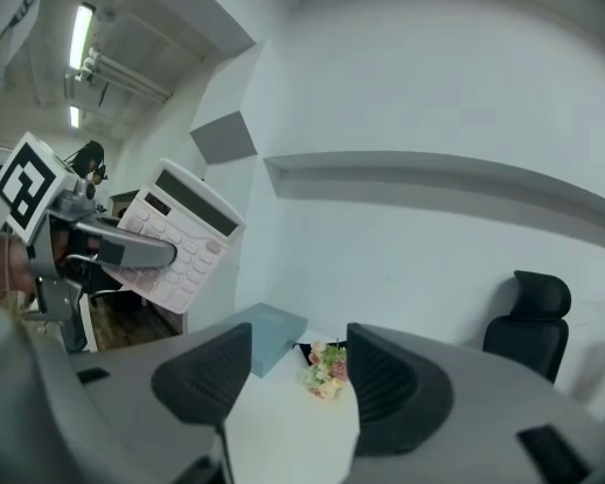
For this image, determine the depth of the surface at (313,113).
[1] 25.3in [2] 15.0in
1

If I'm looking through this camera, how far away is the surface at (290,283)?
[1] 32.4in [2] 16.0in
1

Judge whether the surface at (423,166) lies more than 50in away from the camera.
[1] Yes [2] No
2

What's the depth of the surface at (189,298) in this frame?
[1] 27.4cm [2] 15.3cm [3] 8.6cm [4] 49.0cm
2

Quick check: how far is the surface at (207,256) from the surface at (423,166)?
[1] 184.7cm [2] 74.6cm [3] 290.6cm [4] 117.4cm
2

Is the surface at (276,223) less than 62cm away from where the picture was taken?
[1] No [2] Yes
1

